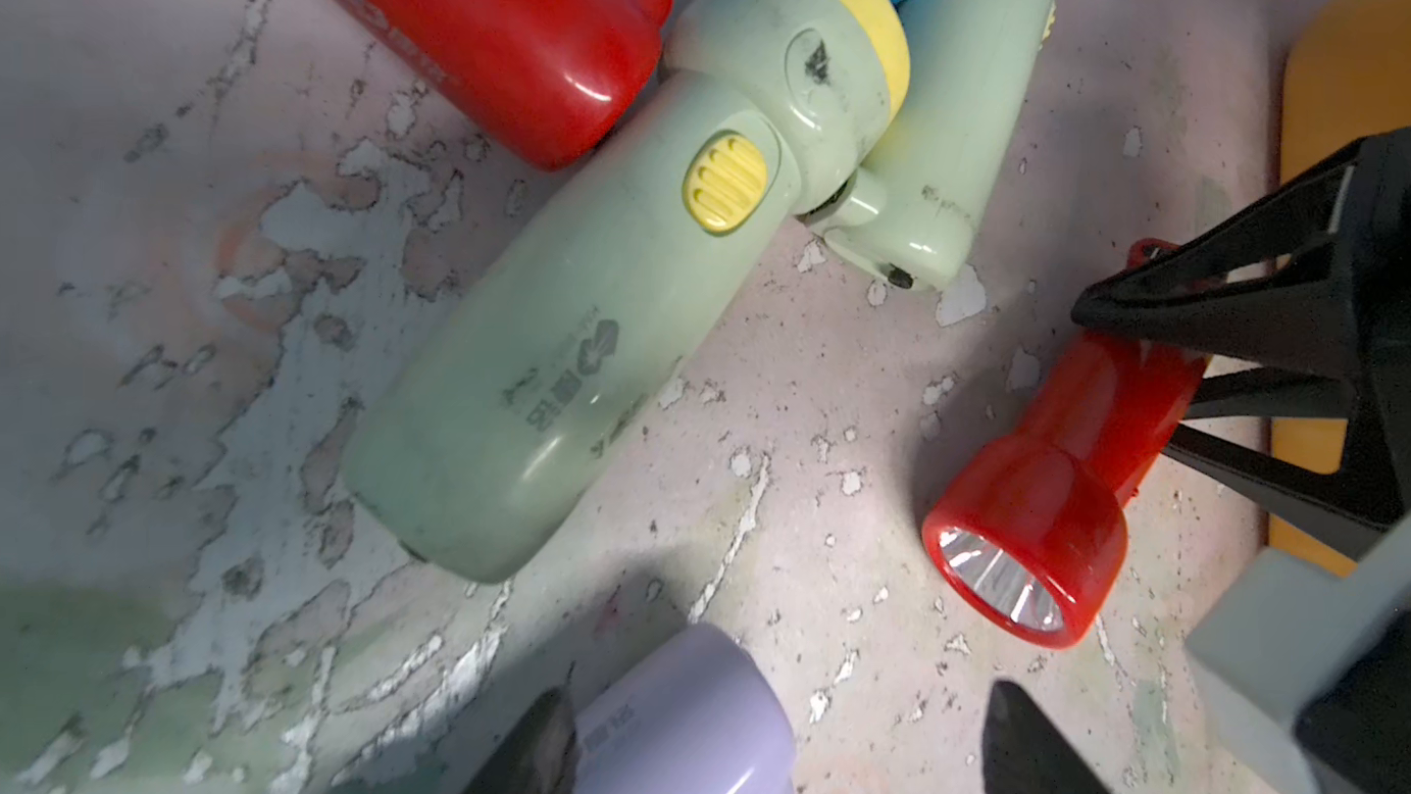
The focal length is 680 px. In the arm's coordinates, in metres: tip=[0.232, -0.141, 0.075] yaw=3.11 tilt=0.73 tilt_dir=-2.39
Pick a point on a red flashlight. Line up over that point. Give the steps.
Red flashlight: pixel (1028, 523)
Spot straight below the gripper: (621, 556)
Gap right in the image ≈ 0.094 m
Gap up in the image ≈ 0.000 m
Image right, in the arm's axes = (cos(yaw), sin(yaw)) = (cos(3.11), sin(3.11)) = (-1.000, 0.032)
Image up, in the arm's axes = (-sin(yaw), cos(yaw)) = (-0.032, -1.000)
Move = gap right × image right + gap up × image up = 0.094 × (-1.000, 0.032) + 0.000 × (-0.032, -1.000) = (-0.094, 0.003) m
New position = tip + move = (0.232, -0.141) + (-0.094, 0.003) = (0.138, -0.138) m
Distance to move = √((-0.094)² + 0.003²) = 0.094 m
Lined up to begin with (within 0.02 m)? 0.094 ≥ 0.02, so no
